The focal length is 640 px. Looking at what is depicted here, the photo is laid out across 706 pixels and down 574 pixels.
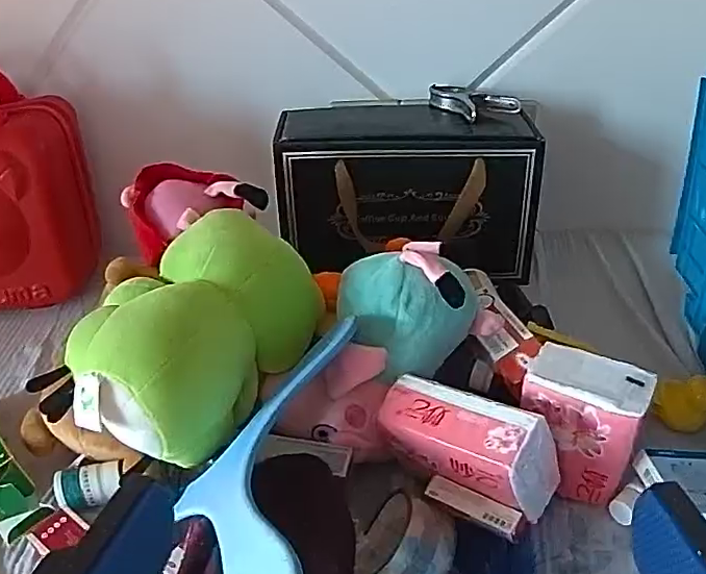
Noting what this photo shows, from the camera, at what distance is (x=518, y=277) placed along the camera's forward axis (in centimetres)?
65.2

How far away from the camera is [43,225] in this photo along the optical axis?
1.951ft

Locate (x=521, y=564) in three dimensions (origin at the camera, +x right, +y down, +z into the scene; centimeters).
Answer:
(11.1, 18.6, 39.0)

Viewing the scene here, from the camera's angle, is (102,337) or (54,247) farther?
(54,247)

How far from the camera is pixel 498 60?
0.673 m

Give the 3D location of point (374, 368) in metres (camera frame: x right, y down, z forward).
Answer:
(0.015, 0.057, 0.449)

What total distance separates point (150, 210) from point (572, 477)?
1.308 feet

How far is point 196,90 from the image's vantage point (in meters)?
0.687

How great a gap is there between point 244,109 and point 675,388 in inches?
20.97

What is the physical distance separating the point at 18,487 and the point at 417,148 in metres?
0.451

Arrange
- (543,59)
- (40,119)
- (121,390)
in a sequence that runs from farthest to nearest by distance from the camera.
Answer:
1. (543,59)
2. (40,119)
3. (121,390)

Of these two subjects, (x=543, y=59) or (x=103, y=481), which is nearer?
(x=103, y=481)

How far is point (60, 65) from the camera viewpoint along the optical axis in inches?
26.00

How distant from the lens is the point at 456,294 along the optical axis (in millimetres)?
471

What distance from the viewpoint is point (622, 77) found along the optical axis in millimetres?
677

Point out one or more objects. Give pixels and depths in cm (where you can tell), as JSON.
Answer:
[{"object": "light blue shoehorn", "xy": [247, 516]}, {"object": "black box", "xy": [410, 199], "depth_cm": 61.5}, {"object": "teal plush", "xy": [410, 303], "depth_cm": 45.4}, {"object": "green plush", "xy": [192, 334], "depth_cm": 38.2}]

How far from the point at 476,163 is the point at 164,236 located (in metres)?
0.293

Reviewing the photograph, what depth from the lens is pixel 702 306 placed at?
0.555 metres
